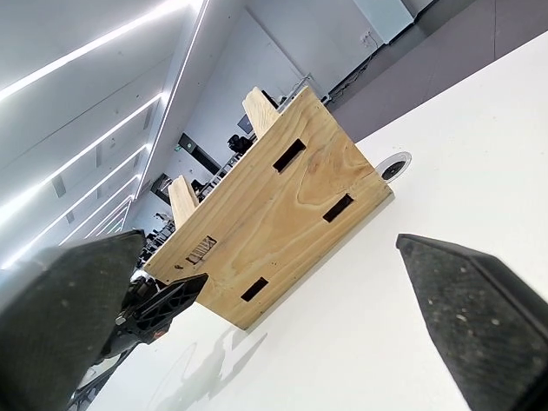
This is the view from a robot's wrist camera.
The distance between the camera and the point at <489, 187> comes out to 20.3 centimetres.
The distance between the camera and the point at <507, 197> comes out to 18.6 centimetres.
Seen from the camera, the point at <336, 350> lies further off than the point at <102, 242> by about 12.0 centimetres.
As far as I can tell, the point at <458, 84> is 37.5 centimetres from the camera.
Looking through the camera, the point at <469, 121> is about 28.6 centimetres away.
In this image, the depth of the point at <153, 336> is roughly 28.8 centimetres.
